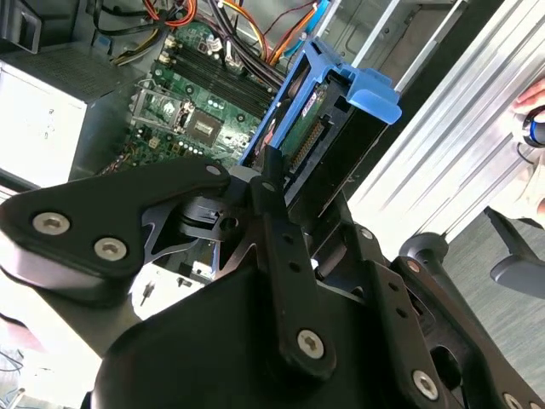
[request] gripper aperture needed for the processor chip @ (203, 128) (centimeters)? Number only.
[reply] 4.1
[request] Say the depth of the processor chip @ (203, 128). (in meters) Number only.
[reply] 0.460
